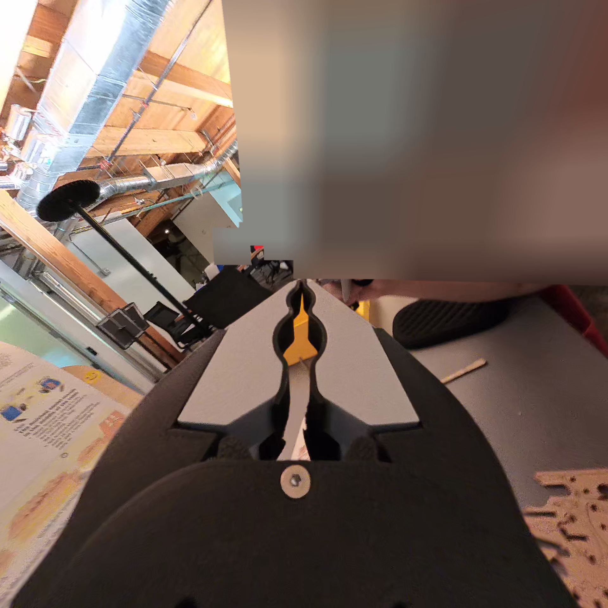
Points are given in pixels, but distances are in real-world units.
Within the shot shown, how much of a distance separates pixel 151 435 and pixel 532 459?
0.334 metres

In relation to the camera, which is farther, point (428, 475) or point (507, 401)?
point (507, 401)

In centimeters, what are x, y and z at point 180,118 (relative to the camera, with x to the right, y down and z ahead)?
(-237.3, -356.7, 490.8)

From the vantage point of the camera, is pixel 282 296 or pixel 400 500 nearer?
pixel 400 500

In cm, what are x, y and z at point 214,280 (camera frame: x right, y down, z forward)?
(-44.3, -11.5, 125.9)

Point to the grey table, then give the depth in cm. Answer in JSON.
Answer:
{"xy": [526, 411], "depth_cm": 27.7}

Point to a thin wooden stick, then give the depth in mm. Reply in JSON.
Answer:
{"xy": [464, 370], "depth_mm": 353}

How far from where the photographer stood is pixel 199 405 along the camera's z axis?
0.069 m

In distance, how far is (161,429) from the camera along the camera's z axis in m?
0.064

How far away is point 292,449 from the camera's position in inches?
17.16

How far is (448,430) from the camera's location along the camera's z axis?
6.3 cm

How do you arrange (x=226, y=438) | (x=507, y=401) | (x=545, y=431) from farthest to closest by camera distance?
1. (x=507, y=401)
2. (x=545, y=431)
3. (x=226, y=438)

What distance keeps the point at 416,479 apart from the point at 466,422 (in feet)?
0.079

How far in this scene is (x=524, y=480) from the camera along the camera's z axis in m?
0.236

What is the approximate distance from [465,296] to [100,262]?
5.936 meters

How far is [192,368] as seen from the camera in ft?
0.262

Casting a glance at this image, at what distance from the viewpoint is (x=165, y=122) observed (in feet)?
15.433

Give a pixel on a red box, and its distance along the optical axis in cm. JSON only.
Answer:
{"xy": [579, 315], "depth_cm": 72.3}

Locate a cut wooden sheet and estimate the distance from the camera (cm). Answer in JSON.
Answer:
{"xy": [575, 533], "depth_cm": 19.4}

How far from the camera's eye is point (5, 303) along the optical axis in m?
3.163

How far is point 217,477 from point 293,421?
482mm
